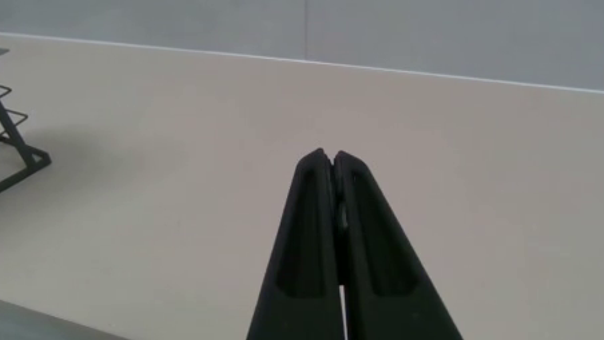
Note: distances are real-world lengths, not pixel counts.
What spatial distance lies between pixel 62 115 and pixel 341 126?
386 millimetres

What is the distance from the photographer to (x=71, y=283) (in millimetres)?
373

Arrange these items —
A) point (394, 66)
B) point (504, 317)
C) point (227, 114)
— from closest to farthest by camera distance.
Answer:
1. point (504, 317)
2. point (227, 114)
3. point (394, 66)

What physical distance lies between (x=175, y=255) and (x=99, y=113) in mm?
303

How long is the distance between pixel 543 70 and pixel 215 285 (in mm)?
584

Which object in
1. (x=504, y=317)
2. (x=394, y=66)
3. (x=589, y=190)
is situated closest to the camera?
(x=504, y=317)

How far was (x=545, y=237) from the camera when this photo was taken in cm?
38.7

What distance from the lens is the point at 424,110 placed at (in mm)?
553

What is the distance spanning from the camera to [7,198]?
1.536 ft

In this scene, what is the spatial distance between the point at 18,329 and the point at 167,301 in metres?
0.163

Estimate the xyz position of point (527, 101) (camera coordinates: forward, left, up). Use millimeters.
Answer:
(561, -290, 89)

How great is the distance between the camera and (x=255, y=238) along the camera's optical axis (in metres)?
0.401

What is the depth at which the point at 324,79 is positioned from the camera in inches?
24.78

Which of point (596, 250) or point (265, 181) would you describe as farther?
point (265, 181)

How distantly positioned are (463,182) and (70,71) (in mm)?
630

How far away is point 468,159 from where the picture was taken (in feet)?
1.556

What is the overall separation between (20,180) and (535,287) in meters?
0.534

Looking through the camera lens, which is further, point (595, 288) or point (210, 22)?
point (210, 22)

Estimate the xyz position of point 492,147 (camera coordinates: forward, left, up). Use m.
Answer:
(0.489, -0.213, 0.025)

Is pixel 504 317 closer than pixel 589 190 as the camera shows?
Yes

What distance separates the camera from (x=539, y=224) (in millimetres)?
400

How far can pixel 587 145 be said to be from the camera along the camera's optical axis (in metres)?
0.486

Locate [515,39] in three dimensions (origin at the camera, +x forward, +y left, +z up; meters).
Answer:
(0.665, -0.325, 0.199)
